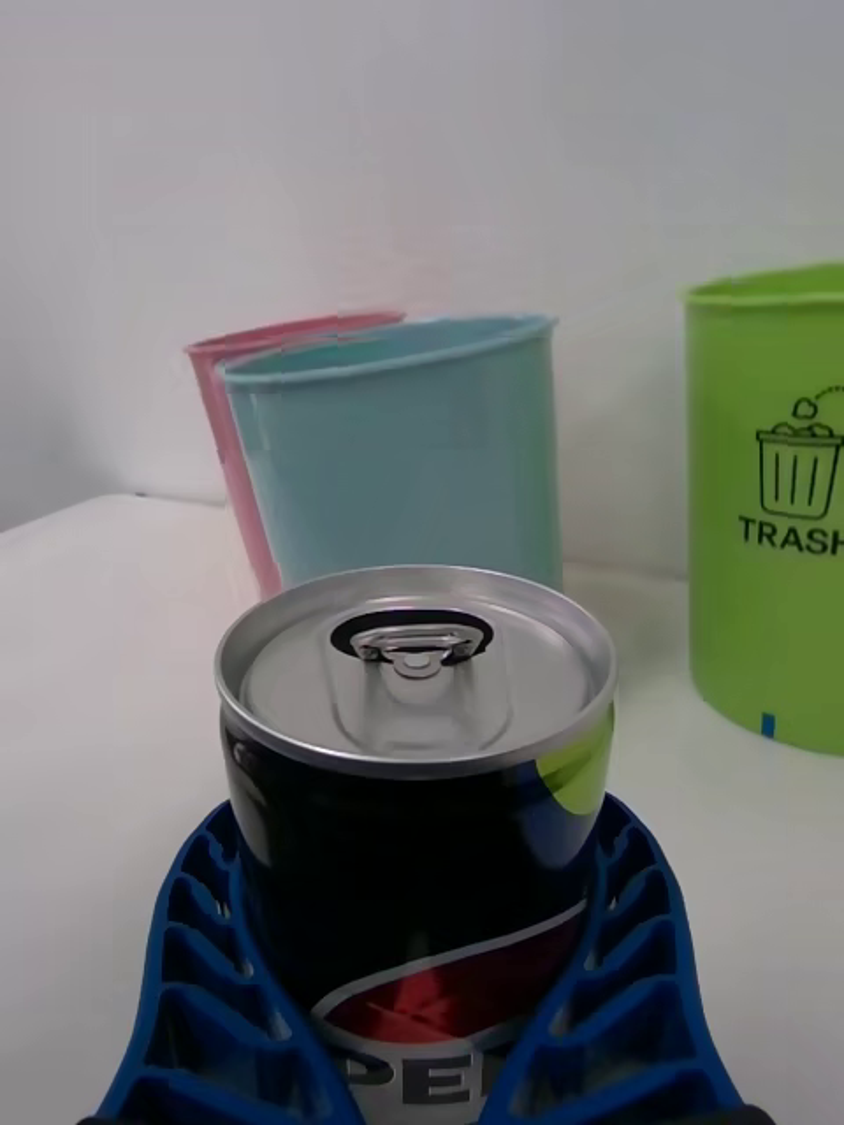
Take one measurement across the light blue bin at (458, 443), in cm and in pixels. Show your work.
True size ≈ 14.3 cm
Edge pixels: (246, 460), (555, 450)
Apparent size = √((555 − 246)² + (460 − 450)²) = 309 px
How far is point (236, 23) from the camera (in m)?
0.57
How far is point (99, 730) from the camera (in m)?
0.46
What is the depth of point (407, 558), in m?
0.30
